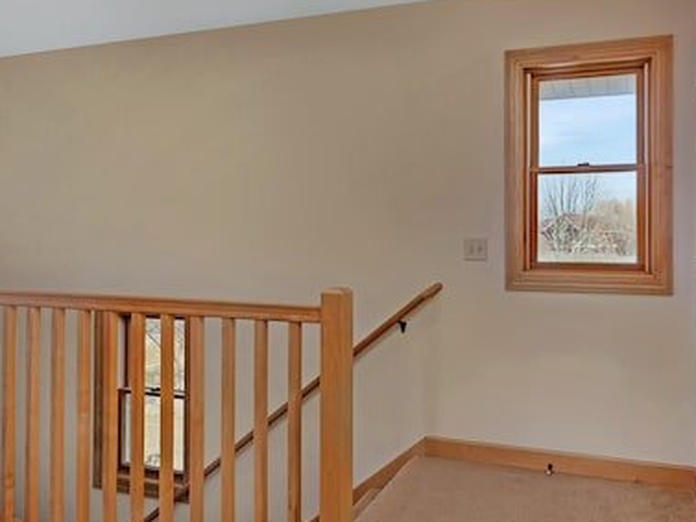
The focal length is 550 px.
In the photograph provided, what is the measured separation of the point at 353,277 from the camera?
3054 mm

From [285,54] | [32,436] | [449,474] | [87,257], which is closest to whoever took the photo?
[32,436]

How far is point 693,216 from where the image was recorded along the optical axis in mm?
2269

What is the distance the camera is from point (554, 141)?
2.63 m

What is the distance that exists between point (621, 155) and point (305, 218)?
1.73 m

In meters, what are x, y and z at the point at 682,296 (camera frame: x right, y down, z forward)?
(1.53, 0.16, 2.32)

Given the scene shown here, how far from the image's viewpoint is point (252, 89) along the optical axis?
130 inches

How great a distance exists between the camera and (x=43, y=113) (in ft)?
13.0

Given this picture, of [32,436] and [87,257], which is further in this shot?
[87,257]

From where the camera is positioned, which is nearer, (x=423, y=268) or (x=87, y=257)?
(x=423, y=268)

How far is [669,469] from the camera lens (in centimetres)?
237

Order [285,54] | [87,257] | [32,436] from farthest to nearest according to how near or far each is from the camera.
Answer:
[87,257]
[285,54]
[32,436]

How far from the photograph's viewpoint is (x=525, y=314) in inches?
104

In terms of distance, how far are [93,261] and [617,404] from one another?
3.29 metres

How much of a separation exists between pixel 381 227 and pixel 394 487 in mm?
1287

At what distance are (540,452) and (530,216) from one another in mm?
1165

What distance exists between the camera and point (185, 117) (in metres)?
3.50

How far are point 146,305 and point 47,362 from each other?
2.61 m

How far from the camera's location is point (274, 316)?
1746 mm

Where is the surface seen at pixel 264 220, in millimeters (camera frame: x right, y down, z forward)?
(-465, -244, 3306)

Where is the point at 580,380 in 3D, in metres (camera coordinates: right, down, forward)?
(1.13, 0.58, 2.53)

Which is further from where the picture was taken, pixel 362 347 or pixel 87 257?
pixel 87 257

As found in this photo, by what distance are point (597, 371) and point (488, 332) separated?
21.7 inches
